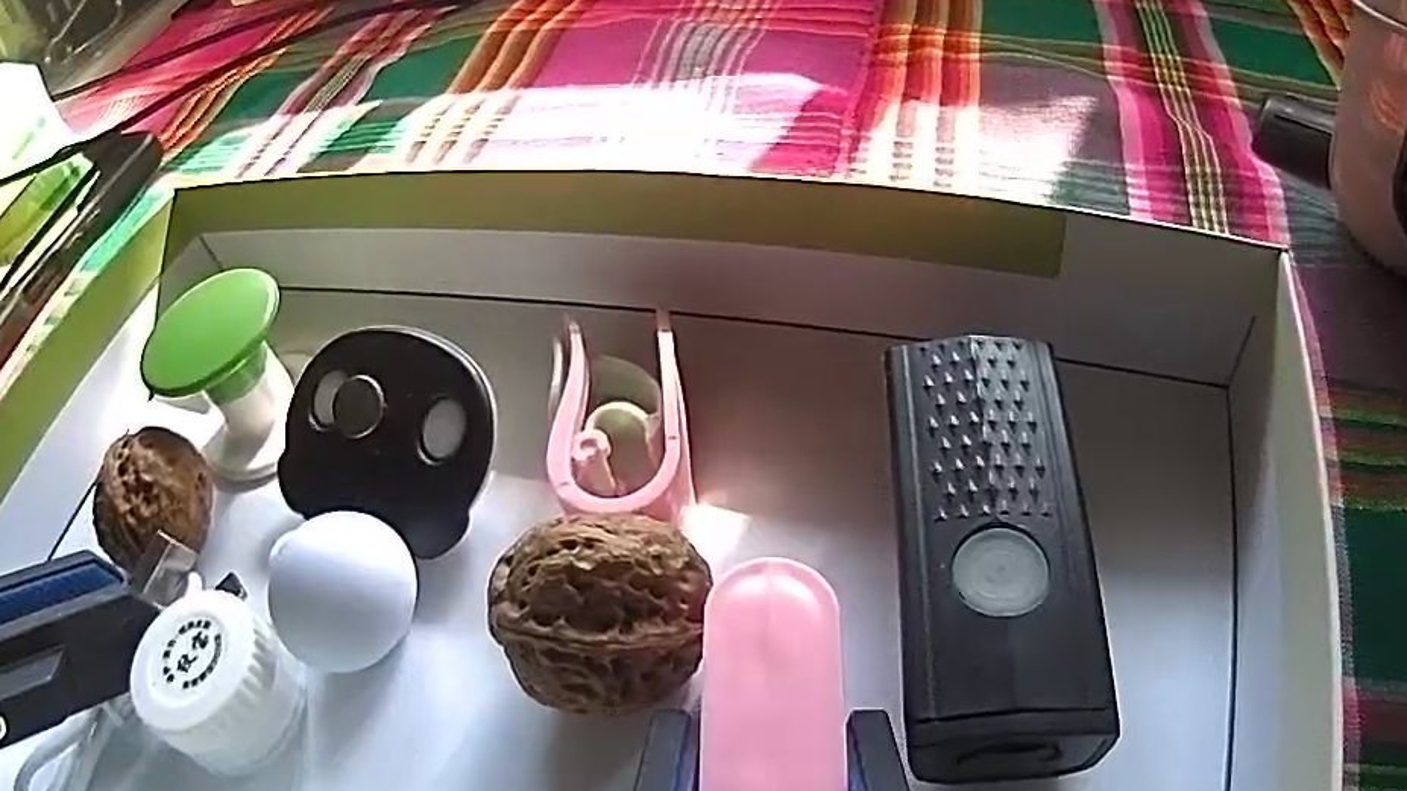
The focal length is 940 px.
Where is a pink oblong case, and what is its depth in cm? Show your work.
Position in the image: (771, 731)
Endpoints: (700, 746), (844, 746)
Size in the image = 844 − 700 = 144 px
Physical size ≈ 1.7 cm
Depth = focal length × physical size ÷ size in the image = 940 × 1.7 ÷ 144 = 11.1 cm
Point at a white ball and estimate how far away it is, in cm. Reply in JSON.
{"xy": [343, 588], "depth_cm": 13.3}
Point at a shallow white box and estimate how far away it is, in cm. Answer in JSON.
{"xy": [1249, 551], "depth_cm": 13.1}
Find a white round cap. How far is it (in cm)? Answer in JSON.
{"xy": [205, 671], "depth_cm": 12.8}
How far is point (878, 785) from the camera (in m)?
0.100
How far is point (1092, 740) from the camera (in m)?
0.108
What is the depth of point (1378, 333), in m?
0.164
